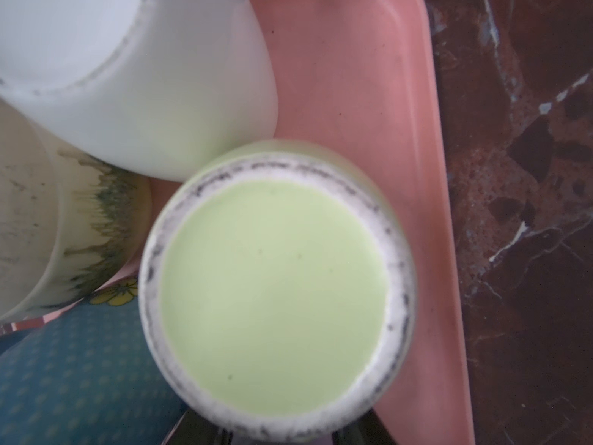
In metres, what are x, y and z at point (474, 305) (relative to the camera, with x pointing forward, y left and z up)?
(0.161, -0.105, -0.046)

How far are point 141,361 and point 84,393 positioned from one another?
22 mm

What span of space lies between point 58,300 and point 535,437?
272mm

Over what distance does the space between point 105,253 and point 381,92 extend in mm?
161

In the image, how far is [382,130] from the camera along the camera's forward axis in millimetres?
149

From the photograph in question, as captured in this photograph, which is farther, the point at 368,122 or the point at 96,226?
the point at 368,122

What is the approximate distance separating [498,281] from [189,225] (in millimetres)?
179

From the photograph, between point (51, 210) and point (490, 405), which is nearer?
point (51, 210)

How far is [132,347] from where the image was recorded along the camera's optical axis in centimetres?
10.1

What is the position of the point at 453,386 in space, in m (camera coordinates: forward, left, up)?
(0.157, -0.091, -0.090)

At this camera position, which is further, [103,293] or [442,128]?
[442,128]

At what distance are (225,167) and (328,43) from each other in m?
0.128

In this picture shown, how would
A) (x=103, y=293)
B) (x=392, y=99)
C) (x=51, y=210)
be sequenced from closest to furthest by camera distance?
(x=51, y=210)
(x=103, y=293)
(x=392, y=99)

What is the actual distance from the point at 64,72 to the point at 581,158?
227 millimetres

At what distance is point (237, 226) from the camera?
5.4 cm

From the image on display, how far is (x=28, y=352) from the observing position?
82 millimetres

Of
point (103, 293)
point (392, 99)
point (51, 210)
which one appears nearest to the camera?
point (51, 210)

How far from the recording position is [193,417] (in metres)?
0.064

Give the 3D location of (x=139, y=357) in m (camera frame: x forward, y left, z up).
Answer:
(0.100, 0.065, -0.052)

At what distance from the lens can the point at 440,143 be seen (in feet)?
0.460

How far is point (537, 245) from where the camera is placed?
0.516 ft

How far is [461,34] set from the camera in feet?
0.484

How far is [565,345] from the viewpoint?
0.162 m
